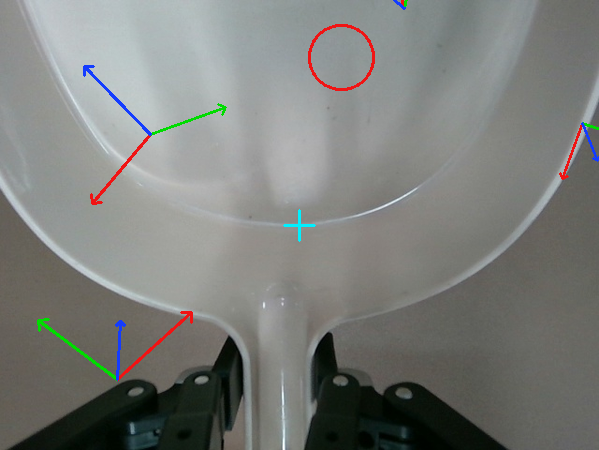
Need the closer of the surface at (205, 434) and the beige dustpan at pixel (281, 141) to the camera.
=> the surface at (205, 434)
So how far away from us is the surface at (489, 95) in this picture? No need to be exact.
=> roughly 15 centimeters
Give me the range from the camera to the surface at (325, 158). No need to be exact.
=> roughly 17 centimeters
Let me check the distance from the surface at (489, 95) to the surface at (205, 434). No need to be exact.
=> roughly 16 centimeters
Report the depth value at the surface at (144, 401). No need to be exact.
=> roughly 11 centimeters
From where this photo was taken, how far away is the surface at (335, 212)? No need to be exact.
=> roughly 18 centimeters
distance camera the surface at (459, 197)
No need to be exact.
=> roughly 15 centimeters
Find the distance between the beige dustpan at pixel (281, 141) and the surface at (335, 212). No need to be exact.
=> roughly 4 centimeters
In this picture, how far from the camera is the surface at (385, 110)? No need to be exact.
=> roughly 16 centimeters
